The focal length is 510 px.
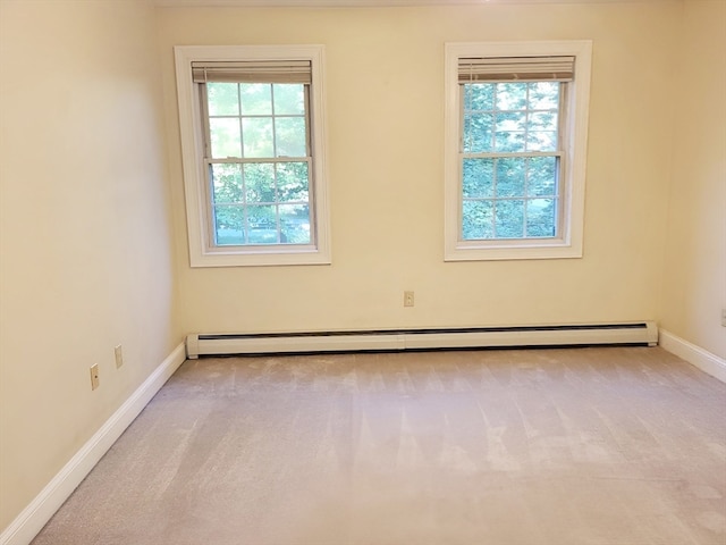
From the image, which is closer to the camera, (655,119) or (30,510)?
(30,510)

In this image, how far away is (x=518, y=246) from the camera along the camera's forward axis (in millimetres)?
3709

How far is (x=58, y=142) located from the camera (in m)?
2.13

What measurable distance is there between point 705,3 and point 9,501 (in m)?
4.39

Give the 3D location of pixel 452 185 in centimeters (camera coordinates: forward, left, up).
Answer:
(361, -63, 61)

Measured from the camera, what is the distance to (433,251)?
12.1 ft

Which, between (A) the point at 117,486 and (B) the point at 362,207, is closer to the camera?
(A) the point at 117,486

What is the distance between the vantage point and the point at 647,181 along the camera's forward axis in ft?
11.9

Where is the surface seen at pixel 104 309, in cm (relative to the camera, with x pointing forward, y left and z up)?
(251, 126, -18)

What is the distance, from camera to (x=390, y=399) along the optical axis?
2936mm

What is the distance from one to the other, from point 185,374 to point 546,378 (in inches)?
91.4

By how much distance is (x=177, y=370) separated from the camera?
3.46 metres

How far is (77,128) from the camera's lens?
229 centimetres

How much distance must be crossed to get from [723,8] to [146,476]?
4.01m

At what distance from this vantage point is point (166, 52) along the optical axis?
3402 mm

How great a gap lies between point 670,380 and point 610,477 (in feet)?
4.36

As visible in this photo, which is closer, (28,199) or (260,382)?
(28,199)

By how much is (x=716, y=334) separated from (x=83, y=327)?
11.7ft

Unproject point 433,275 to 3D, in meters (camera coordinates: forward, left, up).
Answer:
(3.71, -0.51, -0.02)

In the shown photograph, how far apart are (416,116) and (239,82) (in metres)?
1.22

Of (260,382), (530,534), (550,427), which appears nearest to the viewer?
(530,534)

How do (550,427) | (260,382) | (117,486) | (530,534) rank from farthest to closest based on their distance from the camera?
(260,382) → (550,427) → (117,486) → (530,534)

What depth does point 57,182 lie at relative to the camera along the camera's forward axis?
6.91 ft
